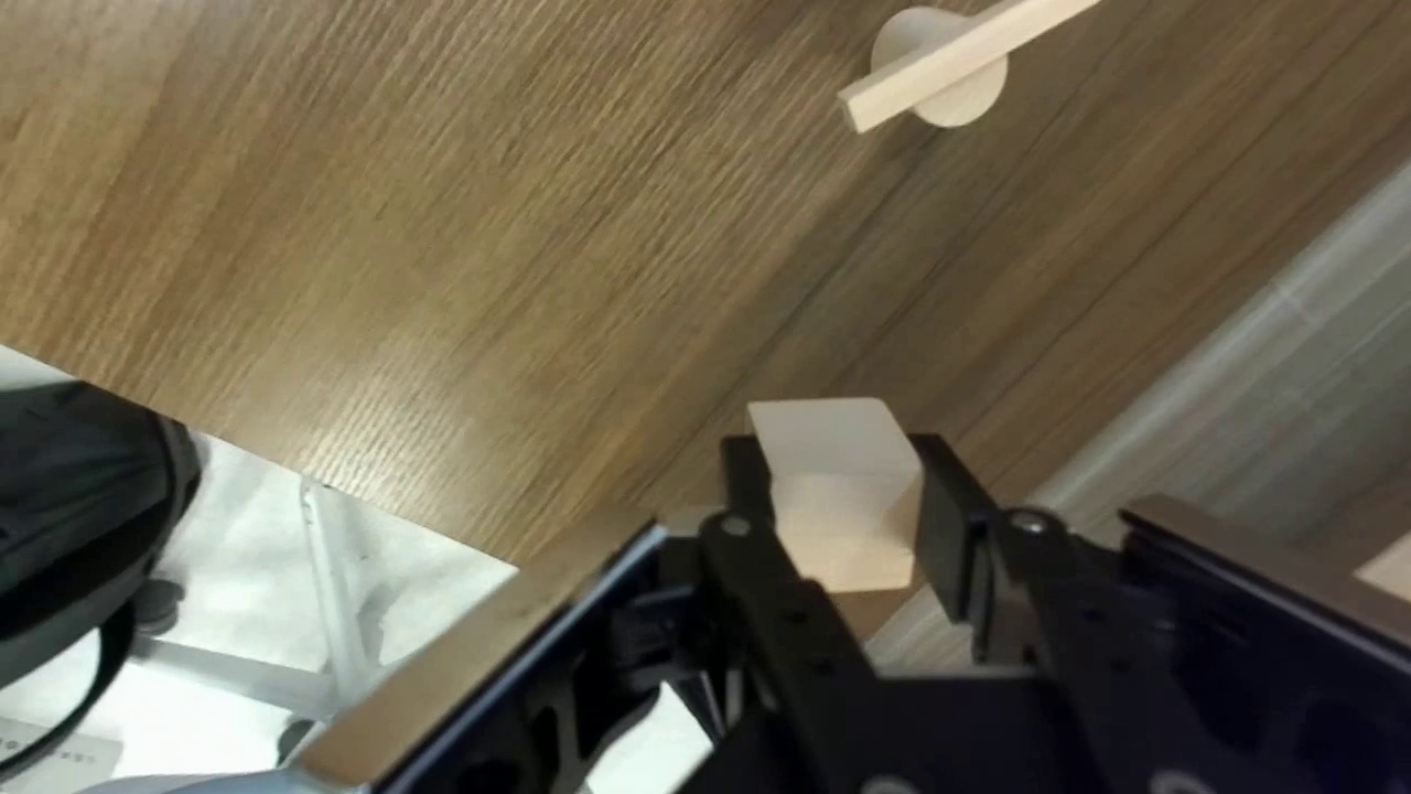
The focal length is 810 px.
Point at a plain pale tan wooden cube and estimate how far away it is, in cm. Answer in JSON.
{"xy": [844, 464], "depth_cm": 15.6}
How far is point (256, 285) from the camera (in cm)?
25.1
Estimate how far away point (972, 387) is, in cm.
32.0
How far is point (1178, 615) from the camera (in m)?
0.119
